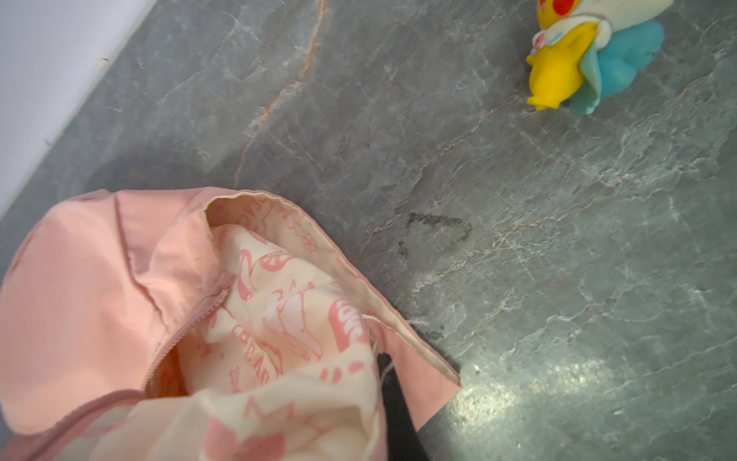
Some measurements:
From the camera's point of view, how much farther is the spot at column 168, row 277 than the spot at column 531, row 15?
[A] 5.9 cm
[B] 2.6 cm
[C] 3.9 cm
[B] 2.6 cm
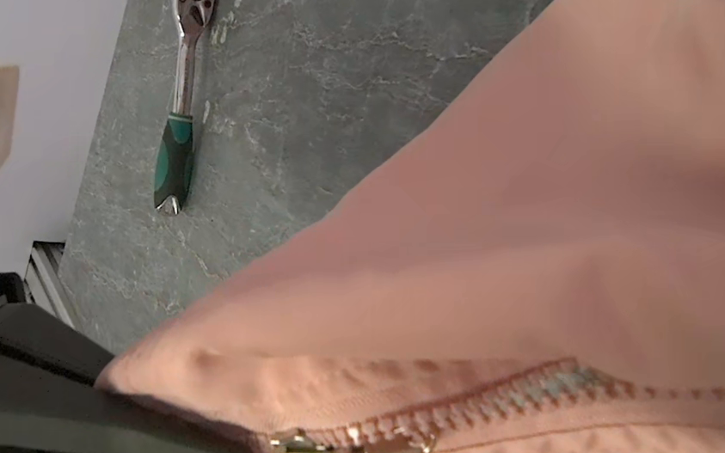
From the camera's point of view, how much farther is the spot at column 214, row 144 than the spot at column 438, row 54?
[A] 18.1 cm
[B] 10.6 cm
[B] 10.6 cm
